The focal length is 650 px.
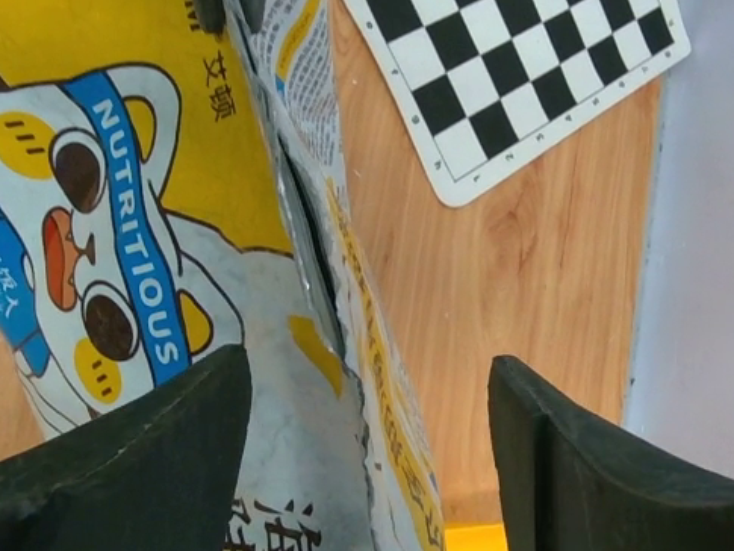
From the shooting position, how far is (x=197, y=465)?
108mm

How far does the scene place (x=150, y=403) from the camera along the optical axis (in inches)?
4.47

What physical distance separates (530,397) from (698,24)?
0.64 metres

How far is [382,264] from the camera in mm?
467

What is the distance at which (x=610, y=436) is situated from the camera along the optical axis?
0.299ft

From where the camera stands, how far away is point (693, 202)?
0.58 m

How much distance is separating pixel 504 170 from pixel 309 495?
1.271 ft

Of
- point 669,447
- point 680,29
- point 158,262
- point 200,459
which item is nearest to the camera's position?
point 200,459

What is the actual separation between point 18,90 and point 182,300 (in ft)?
0.26

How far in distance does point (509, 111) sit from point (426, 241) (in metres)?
0.13

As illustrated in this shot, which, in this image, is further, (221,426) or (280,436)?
(280,436)

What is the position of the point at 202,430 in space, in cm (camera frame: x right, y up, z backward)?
(-2.8, -2.7, -11.2)

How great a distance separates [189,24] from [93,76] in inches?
1.48

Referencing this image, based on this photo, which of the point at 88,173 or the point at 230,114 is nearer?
the point at 230,114

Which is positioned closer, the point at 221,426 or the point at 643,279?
the point at 221,426

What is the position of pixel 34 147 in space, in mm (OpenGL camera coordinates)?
(-102, 39, -202)

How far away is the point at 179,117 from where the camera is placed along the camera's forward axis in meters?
0.18

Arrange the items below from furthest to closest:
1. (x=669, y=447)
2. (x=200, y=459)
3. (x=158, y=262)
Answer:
(x=669, y=447), (x=158, y=262), (x=200, y=459)

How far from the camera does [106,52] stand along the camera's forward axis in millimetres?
182

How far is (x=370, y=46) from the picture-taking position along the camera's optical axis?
465 mm

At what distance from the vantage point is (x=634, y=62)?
58.7 centimetres

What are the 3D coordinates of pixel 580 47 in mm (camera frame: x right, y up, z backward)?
(185, 197, -557)

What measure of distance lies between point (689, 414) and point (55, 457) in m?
0.56
